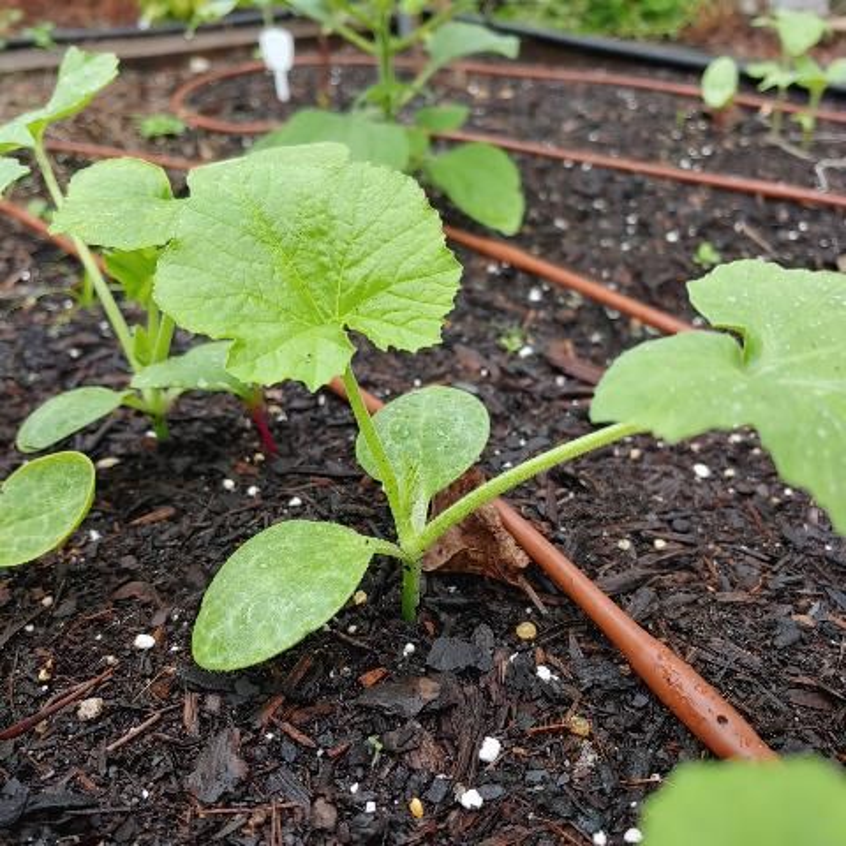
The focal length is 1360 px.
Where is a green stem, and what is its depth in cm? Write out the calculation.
Pixel: (89, 261)
Endpoints: (36, 140), (136, 371)
Apparent size = sqrt((136 - 36)^2 + (371 - 140)^2) = 252 px
Actual size: about 9.3 cm
Depth = focal length * actual size / apparent size = 1360 * 9.3 / 252 = 50.2 cm
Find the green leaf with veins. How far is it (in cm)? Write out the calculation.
Pixel: (305, 265)
Endpoints: (161, 258), (457, 268)
Apparent size = sqrt((457 - 161)^2 + (268 - 258)^2) = 296 px
Actual size: about 8.6 cm
Depth = focal length * actual size / apparent size = 1360 * 8.6 / 296 = 39.5 cm
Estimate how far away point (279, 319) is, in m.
0.385
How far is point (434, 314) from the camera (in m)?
0.390
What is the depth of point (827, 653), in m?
0.439
